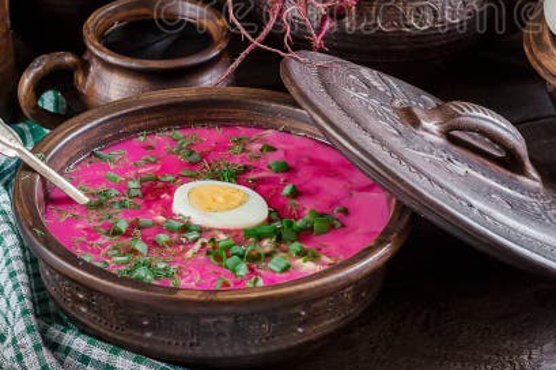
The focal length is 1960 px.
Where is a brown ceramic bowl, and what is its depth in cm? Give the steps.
Pixel: (195, 309)
Edges: (21, 167), (350, 320)
Apparent size = √((350 − 21)² + (320 − 167)²) = 363 px
Physical size ≈ 19.9 cm
Depth = focal length × physical size / apparent size = 1960 × 19.9 / 363 = 107.4 cm
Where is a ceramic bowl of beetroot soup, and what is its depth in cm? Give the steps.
Pixel: (219, 233)
Edges: (12, 200), (393, 252)
Apparent size = √((393 − 12)² + (252 − 200)²) = 385 px
Physical size ≈ 22.4 cm
Depth = focal length × physical size / apparent size = 1960 × 22.4 / 385 = 114.0 cm
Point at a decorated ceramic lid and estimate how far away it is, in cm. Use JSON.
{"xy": [456, 169], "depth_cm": 113.4}
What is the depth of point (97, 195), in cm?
117.1
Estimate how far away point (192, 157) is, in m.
1.21
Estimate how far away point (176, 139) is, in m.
1.23
